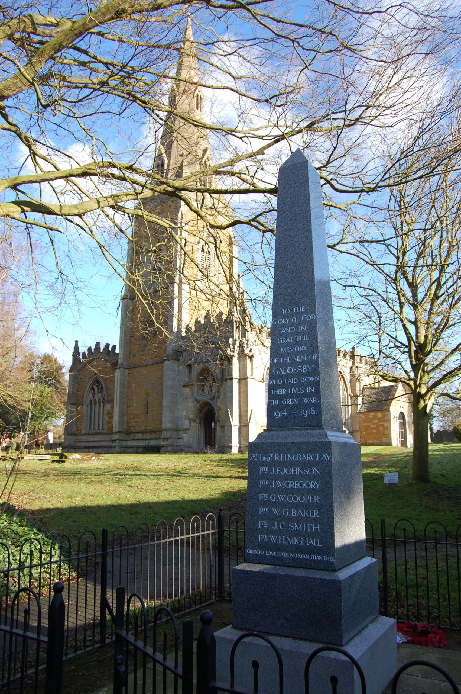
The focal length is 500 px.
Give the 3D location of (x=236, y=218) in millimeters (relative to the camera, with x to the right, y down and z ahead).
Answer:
(118, -2731, 10609)

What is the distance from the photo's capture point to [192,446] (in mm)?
31609

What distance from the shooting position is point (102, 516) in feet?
37.2

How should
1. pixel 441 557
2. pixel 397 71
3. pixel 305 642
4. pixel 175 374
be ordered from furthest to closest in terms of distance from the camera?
pixel 175 374 → pixel 441 557 → pixel 397 71 → pixel 305 642

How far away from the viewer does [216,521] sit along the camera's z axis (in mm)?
7465

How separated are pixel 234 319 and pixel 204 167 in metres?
3.23

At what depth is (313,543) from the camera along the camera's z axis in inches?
164

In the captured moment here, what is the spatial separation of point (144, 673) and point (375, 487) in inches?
530

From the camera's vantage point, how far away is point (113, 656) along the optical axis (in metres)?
5.31

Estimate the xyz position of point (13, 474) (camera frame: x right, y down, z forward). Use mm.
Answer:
(-7881, 4636, 18125)

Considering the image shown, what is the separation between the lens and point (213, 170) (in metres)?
9.05

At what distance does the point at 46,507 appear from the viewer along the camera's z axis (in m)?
12.2

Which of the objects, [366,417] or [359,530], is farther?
[366,417]

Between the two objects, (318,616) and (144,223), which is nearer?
(318,616)

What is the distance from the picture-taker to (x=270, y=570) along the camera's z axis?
4.22m

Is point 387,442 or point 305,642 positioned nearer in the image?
point 305,642

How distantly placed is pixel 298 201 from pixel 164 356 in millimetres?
29348

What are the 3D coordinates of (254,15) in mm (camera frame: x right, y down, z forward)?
(376, -5189, 7824)

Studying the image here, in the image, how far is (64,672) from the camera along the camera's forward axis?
4859mm

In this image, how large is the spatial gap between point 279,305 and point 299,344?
19.0 inches

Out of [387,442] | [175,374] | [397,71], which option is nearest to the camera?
[397,71]

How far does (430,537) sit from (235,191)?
27.0 feet

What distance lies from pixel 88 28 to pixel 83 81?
1.05 meters
